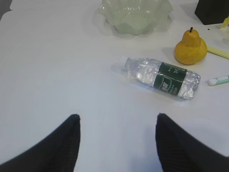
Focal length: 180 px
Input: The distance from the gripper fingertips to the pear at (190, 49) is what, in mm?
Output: About 362 millimetres.
